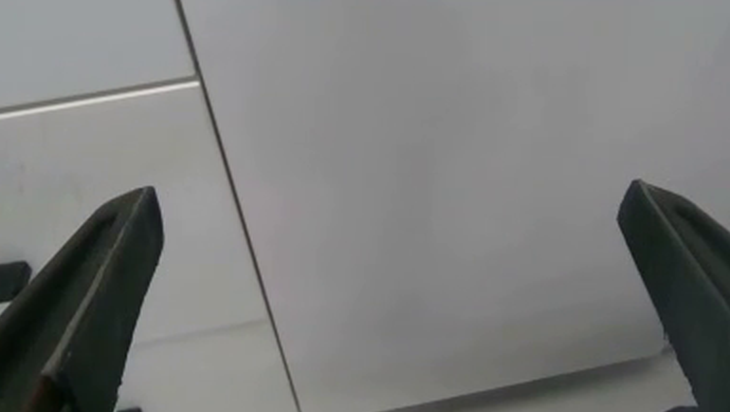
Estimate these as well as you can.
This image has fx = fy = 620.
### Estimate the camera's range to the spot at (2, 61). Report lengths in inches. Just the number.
10.8

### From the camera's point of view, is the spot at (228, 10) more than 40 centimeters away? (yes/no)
No.

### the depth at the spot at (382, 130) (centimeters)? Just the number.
35.1

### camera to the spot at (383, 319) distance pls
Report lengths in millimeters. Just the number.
503

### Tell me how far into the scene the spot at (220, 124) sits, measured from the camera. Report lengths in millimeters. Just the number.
324

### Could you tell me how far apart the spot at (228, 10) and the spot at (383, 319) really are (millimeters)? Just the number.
297

